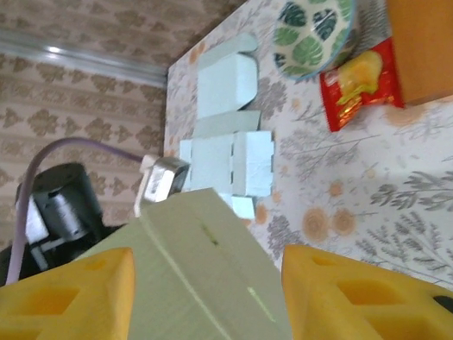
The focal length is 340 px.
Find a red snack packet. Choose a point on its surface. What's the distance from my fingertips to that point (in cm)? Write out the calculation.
Where the fingertips would meet: at (208, 261), depth ≈ 9.3 cm
Red snack packet: at (366, 81), depth ≈ 34.5 cm
Forward = object depth - fingertip depth = 34.5 - 9.3 = 25.2 cm
Right of the fingertips ≈ 16.5 cm
Down from the fingertips ≈ -8.8 cm
Distance = √(forward² + right² + down²) = √(25.2² + 16.5² + (-8.8)²) = 31.4 cm
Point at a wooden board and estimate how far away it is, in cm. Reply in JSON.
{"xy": [435, 20], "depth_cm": 29.9}
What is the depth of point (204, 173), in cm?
63.1
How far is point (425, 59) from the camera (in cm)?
30.2
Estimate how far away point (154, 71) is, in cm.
96.5
